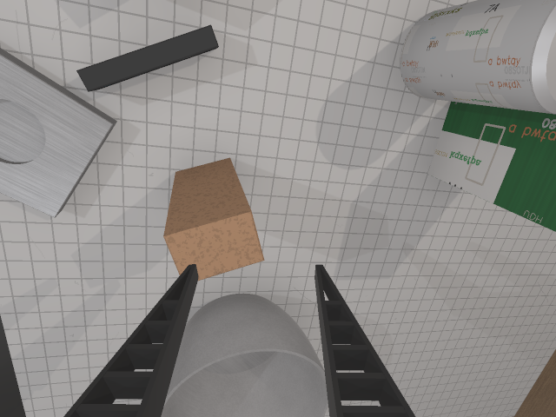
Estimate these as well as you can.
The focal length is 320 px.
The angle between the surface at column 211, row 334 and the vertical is 4°.
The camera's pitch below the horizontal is 63°.
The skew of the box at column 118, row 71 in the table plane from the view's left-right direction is 18°.
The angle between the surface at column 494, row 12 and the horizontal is 90°.
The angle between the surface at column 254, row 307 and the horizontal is 77°.
